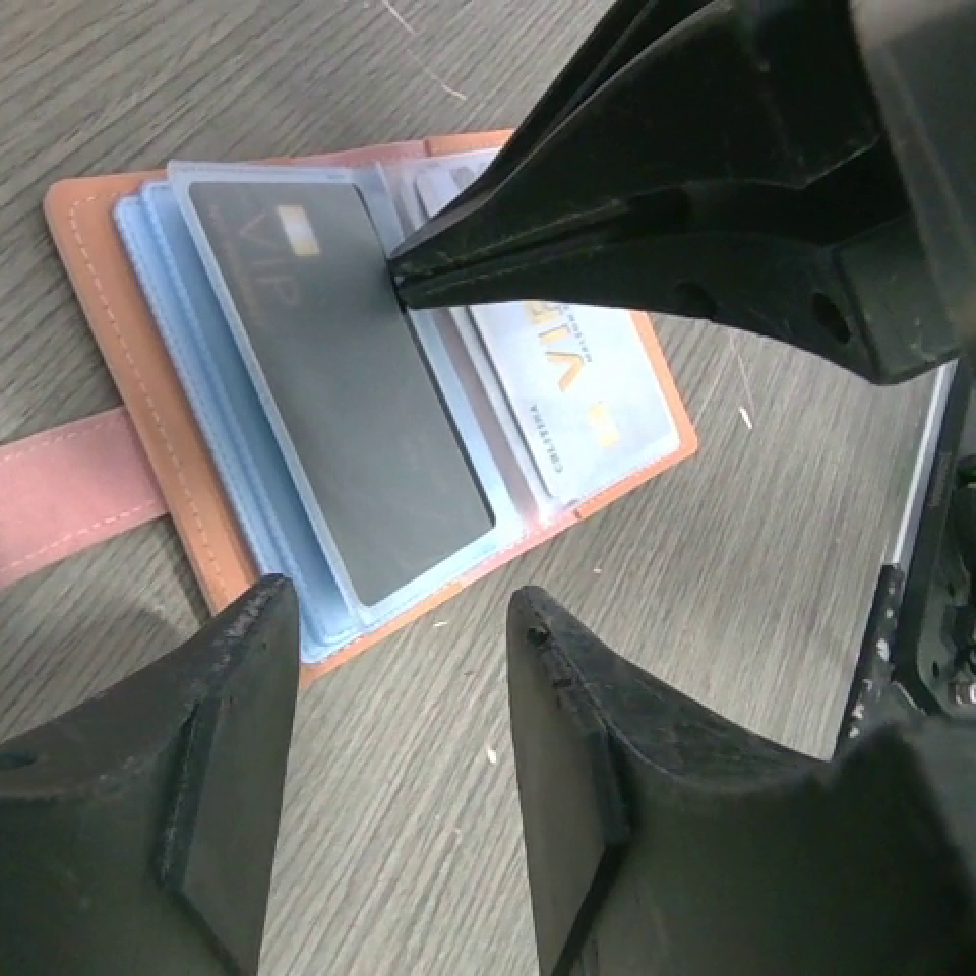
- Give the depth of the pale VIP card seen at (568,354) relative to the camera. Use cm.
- 22.9 cm
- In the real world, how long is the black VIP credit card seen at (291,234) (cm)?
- 8.5 cm
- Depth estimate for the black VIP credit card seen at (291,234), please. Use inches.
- 7.0 in
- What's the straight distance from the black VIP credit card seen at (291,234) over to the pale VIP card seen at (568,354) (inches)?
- 3.3 in
